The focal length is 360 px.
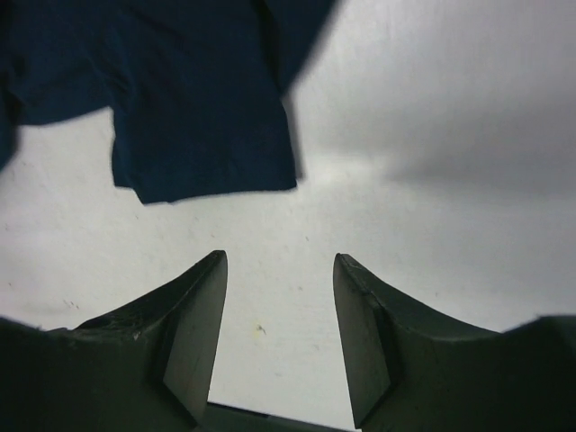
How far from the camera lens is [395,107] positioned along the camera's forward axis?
0.547ft

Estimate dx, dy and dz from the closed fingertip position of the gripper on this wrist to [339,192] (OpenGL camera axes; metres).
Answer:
(0.033, 0.031, -0.048)

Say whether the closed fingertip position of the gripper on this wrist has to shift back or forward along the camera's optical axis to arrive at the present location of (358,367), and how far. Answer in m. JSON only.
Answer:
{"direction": "back", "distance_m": 0.049}

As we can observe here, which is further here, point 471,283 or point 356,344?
point 471,283

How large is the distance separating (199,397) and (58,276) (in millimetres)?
335

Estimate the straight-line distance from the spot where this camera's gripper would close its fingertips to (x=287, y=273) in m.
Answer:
0.093

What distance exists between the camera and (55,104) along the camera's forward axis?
0.802 ft

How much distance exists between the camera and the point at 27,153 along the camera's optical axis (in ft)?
0.952

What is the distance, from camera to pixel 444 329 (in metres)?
0.069

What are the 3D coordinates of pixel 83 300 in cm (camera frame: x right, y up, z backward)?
(-21.2, -8.9, -36.6)

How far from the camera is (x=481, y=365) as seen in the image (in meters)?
0.045

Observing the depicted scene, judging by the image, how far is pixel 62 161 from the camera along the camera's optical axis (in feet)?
0.910

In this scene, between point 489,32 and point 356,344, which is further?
point 489,32

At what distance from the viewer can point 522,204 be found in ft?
0.540

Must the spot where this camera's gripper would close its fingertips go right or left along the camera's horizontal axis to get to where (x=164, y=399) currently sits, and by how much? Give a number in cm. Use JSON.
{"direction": "left", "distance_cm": 2.2}

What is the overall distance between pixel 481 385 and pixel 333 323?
20.7 centimetres

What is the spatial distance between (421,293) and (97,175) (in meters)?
0.244

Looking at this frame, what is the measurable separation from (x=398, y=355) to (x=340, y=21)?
14.6 centimetres

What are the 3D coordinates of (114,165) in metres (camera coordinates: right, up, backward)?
(-0.117, 0.034, -0.240)

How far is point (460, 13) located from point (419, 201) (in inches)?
3.33

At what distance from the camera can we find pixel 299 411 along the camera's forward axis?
30.9 cm

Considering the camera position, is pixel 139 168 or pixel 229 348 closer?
pixel 139 168

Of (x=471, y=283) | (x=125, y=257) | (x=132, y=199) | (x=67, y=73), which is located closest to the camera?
(x=471, y=283)

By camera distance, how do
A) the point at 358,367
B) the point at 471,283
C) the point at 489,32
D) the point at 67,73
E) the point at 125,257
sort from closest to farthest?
1. the point at 358,367
2. the point at 489,32
3. the point at 471,283
4. the point at 67,73
5. the point at 125,257

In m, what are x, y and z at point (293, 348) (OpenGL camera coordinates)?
(0.006, -0.103, -0.273)

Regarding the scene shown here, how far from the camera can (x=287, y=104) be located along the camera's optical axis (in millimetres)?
186
